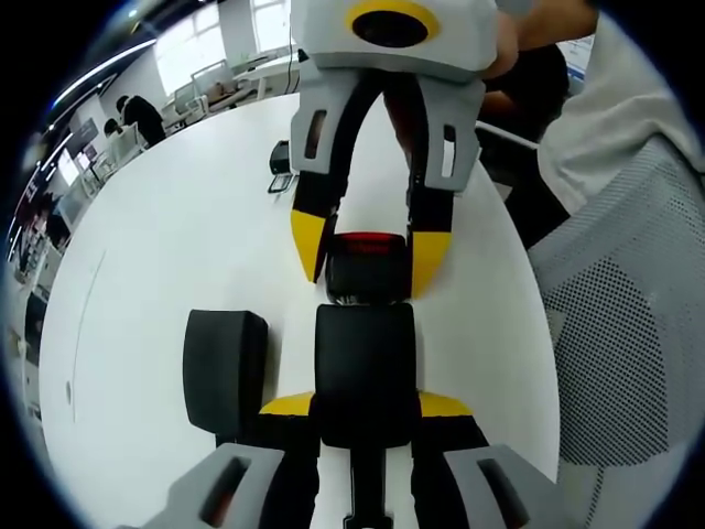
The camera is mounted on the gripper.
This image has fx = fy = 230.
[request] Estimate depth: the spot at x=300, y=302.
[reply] 0.149 m.
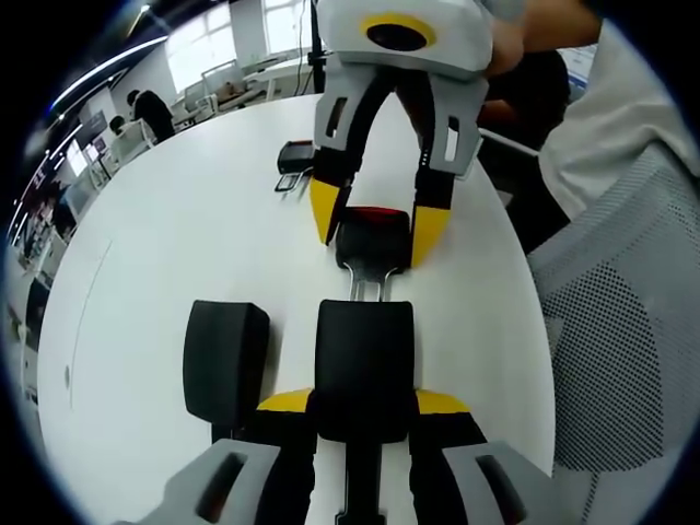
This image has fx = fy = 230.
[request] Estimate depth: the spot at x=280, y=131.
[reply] 0.286 m.
